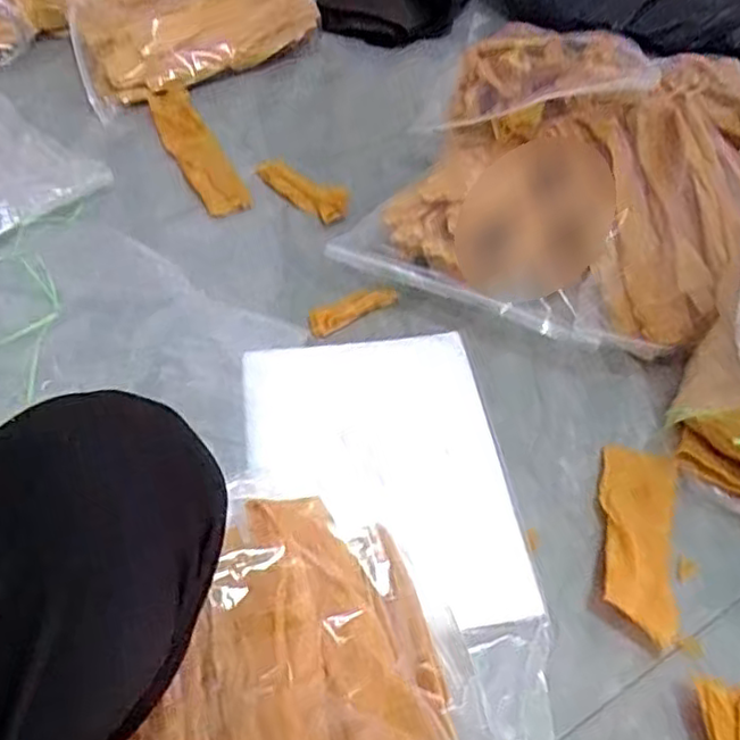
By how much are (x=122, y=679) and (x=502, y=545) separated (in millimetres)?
470

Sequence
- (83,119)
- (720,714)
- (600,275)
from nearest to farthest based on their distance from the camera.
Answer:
(720,714), (600,275), (83,119)

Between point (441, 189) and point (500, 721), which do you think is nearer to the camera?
point (500, 721)

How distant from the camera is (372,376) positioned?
834 mm

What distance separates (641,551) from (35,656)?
575mm

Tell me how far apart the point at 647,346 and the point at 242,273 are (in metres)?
0.51

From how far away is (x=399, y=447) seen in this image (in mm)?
775

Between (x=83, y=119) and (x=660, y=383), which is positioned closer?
(x=660, y=383)

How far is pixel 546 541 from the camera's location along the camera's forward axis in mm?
743

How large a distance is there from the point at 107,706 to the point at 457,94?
35.19 inches

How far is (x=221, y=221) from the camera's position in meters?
1.02

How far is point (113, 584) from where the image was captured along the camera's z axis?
0.34m

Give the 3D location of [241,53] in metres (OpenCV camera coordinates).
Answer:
(-0.210, -0.517, 1.183)

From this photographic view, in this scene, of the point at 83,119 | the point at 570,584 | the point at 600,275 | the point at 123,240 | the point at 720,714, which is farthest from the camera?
the point at 83,119

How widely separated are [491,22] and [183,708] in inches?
47.58

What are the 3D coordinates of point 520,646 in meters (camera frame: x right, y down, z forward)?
(0.138, 0.254, 0.686)

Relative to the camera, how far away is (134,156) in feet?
3.47

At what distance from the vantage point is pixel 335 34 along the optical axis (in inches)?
48.20

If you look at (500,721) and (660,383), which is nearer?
(500,721)

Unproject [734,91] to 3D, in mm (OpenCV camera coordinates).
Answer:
(484, -370, 977)

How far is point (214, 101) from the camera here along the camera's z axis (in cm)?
115.9

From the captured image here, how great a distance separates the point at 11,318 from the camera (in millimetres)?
875

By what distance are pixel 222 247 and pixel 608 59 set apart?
1.853 feet
